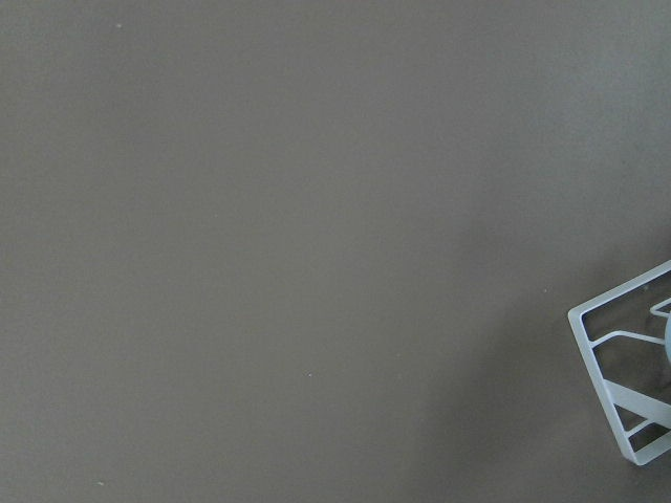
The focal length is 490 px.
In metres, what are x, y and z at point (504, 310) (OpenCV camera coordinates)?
(0.125, 0.042, 0.361)

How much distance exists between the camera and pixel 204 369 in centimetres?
32.5

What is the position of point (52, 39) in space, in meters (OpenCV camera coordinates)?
(-0.178, -0.135, 0.304)

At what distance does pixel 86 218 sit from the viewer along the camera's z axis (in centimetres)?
31.0

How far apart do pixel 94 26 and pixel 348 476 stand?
34.4 centimetres

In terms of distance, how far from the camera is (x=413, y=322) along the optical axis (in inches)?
13.75

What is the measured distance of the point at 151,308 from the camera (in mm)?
318

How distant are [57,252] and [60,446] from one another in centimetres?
12.5

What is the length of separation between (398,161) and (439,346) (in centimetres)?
13.6

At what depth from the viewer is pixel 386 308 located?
34.6 cm

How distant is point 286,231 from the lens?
33.2cm

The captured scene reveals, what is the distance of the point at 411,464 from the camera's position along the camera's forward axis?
0.35m

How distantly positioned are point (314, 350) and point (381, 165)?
0.14 metres

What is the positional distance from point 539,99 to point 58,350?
0.38 meters

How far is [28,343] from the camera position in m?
0.31

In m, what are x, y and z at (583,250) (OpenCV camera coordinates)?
(0.189, -0.003, 0.372)

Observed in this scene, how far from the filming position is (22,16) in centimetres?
30.1

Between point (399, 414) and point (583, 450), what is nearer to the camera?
point (399, 414)

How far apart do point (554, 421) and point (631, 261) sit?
0.14 meters

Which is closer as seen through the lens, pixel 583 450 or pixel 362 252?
pixel 362 252

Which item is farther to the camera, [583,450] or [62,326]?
[583,450]
